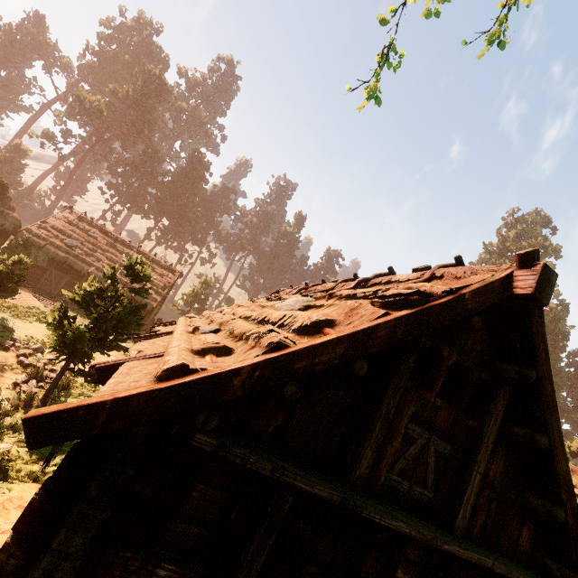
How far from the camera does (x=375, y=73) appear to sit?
4754mm

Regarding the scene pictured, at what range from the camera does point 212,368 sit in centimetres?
302

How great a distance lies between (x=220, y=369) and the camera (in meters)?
2.92

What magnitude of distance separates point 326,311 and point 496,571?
4365mm

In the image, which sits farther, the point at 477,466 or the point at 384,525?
the point at 477,466

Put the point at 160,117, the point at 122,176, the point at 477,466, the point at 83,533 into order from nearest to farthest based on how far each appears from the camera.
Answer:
the point at 83,533 < the point at 477,466 < the point at 122,176 < the point at 160,117

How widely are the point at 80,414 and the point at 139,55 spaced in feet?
270

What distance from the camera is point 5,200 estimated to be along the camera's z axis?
23797 millimetres

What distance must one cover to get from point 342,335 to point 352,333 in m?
0.13

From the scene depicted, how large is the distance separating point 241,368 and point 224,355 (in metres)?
0.89

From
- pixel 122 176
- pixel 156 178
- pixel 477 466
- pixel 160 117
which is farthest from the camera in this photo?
pixel 160 117

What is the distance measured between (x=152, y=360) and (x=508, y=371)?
567 centimetres

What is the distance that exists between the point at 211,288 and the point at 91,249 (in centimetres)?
3863

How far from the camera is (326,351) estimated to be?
10.8ft

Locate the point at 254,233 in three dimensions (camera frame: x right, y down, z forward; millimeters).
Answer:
(-8196, -13093, 68125)

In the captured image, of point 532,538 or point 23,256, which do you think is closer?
point 532,538

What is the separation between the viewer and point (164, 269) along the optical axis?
103 feet

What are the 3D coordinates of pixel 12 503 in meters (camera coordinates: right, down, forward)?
(-5.25, 4.07, 5.48)

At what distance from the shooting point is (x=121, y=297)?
11.4 meters

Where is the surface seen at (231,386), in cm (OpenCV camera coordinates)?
(-58, 99, 293)

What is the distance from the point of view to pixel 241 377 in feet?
9.72

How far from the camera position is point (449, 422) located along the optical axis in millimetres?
4594
